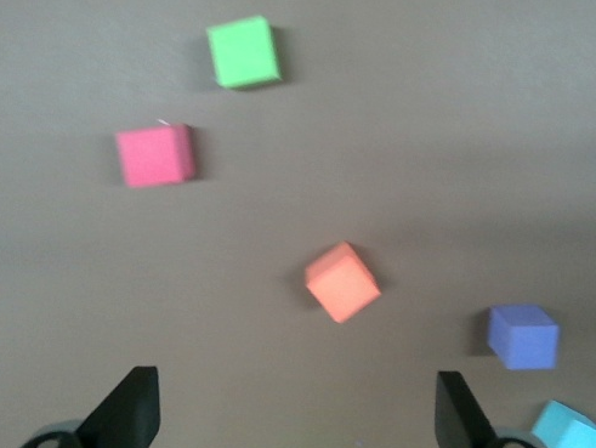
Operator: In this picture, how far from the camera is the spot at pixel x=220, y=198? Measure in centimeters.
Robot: 58.8
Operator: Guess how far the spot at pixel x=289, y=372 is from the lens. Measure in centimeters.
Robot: 64.7
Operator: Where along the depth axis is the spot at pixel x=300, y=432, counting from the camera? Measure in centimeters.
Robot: 67.1
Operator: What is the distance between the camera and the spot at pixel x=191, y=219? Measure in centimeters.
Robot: 59.5
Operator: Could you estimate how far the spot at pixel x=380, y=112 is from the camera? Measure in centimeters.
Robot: 55.8
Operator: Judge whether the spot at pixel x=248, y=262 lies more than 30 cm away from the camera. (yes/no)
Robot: Yes
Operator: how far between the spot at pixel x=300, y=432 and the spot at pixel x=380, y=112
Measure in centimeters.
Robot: 45.5
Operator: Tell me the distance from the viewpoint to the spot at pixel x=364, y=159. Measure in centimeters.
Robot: 57.3
